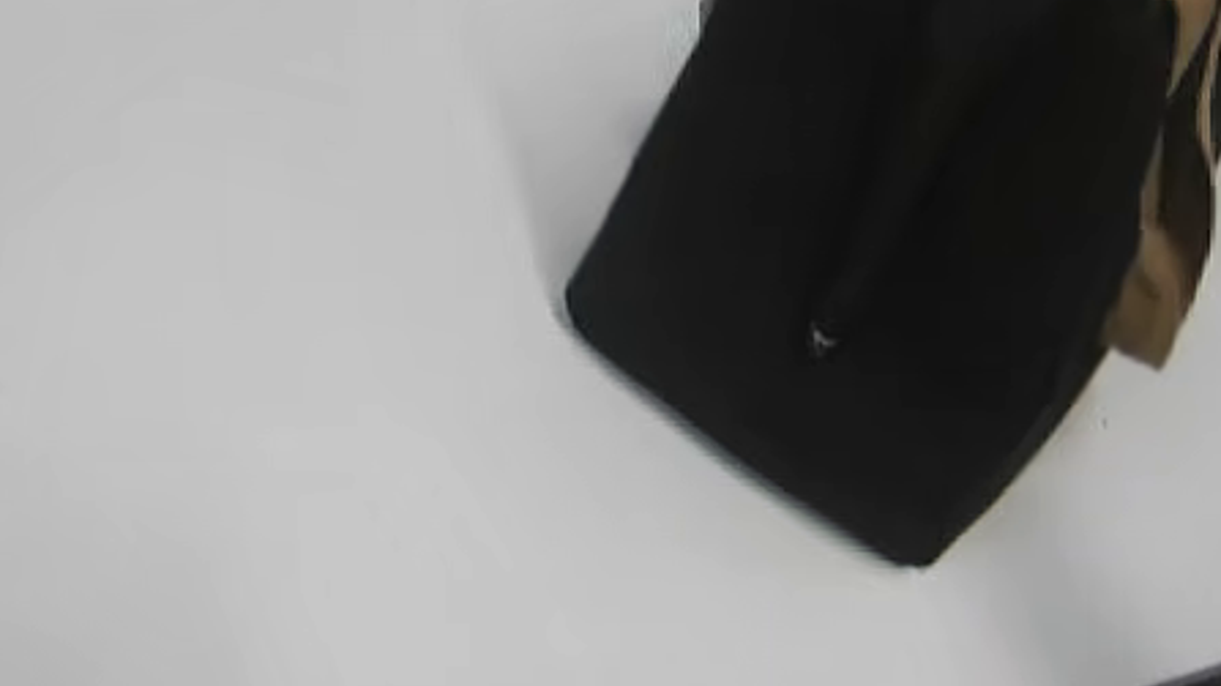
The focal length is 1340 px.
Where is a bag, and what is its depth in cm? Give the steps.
Pixel: (801, 192)
Opposite edges: (704, 27), (1200, 264)
Size in the image = √((1200 - 704)² + (264 - 27)²) = 550 px
Physical size ≈ 15.3 cm
Distance = focal length · physical size / size in the image = 1340 · 15.3 / 550 = 37.3 cm
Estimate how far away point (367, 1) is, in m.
0.47
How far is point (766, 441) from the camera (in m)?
0.39
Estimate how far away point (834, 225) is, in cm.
34.7
